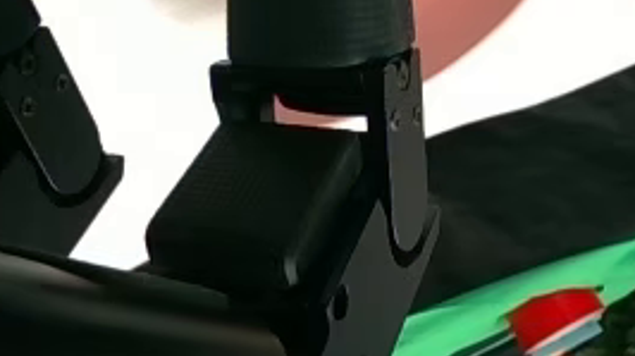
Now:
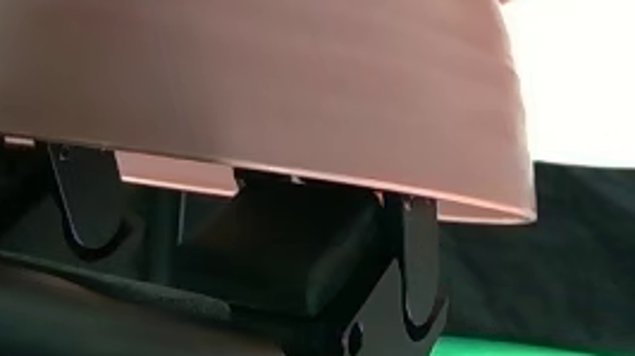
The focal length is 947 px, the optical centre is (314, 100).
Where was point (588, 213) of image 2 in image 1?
[559, 138]
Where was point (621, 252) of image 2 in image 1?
[598, 156]
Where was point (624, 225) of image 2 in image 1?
[591, 136]
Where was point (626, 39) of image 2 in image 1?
out of view
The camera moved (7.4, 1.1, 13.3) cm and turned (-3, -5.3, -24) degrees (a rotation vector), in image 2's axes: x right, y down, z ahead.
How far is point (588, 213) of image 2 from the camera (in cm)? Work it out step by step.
Match in image 1: (559, 138)
Lens distortion: small
Without the rotation = (559, 138) rotated by (3, 5.3, 24) degrees = (624, 207)
Parallax in x = 624 − 588 = 36 px
Pixels from centre = 624 − 314 = 310 px
Depth = (focal length × move right − pixels from centre × move ahead) ÷ parallax = (947 × 7.4 − 310 × 13.3) ÷ 36 = (7007.8 − 4123) ÷ 36 = 2884.8 ÷ 36 = 80.1 cm
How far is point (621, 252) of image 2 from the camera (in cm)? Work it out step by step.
Match in image 1: (598, 156)
Lens distortion: small
Without the rotation = (598, 156) rotated by (3, 5.3, 24) degrees = (653, 241)
Parallax in x = 653 − 621 = 32 px
Pixels from centre = 653 − 314 = 339 px
Depth = (focal length × move right − pixels from centre × move ahead) ÷ parallax = (947 × 7.4 − 339 × 13.3) ÷ 32 = (7007.8 − 4508.7) ÷ 32 = 2499.1 ÷ 32 = 78.1 cm
